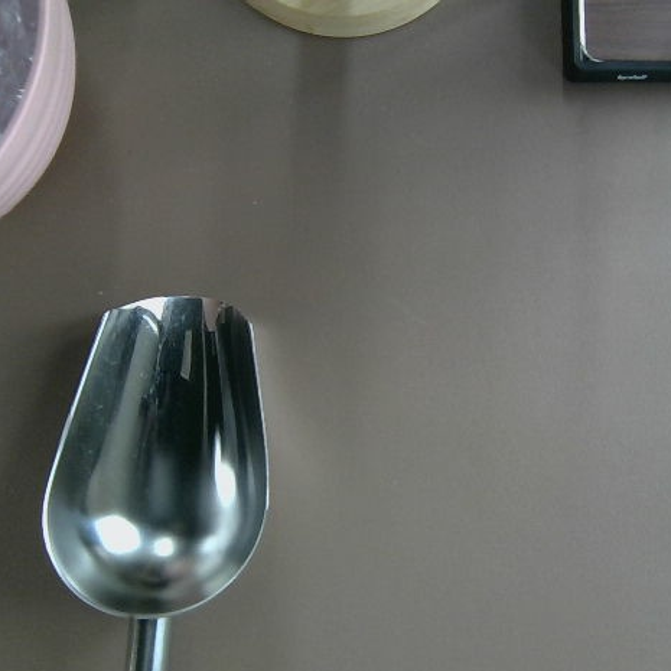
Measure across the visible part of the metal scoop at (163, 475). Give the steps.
Physical size ≈ 14.7 cm
Endpoints: (122, 615), (214, 302)
Apparent size = sqrt((214 - 122)^2 + (615 - 302)^2) = 326 px
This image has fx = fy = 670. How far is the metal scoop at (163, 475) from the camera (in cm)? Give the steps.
Depth = focal length * physical size / apparent size = 670 * 14.7 / 326 = 30.2 cm
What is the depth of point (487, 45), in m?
0.354
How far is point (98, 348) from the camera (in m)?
0.310
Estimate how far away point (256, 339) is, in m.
0.340
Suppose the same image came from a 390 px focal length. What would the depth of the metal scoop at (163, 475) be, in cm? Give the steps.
Depth = focal length * physical size / apparent size = 390 * 14.7 / 326 = 17.6 cm
